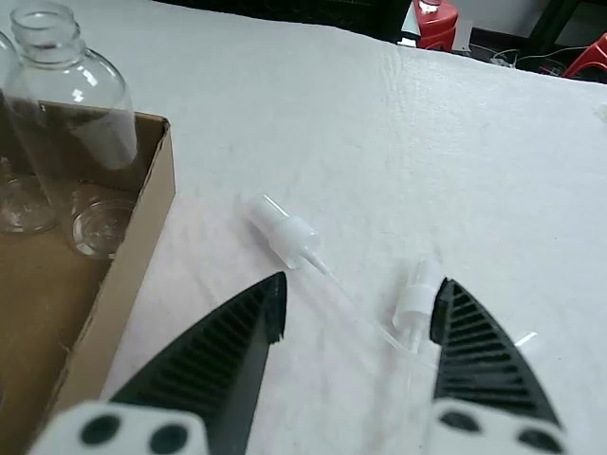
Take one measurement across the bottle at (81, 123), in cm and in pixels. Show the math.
Physical size ≈ 4.2 cm
Endpoints: (26, 150), (130, 101)
Apparent size = √((130 - 26)² + (150 - 101)²) = 115 px
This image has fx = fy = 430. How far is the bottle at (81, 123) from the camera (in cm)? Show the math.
Depth = focal length · physical size / apparent size = 430 · 4.2 / 115 = 15.7 cm
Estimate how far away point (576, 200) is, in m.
0.290
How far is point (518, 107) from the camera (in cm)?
34.8
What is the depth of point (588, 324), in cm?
23.1
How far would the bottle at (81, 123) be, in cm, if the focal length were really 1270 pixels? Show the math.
Depth = focal length · physical size / apparent size = 1270 · 4.2 / 115 = 46.4 cm
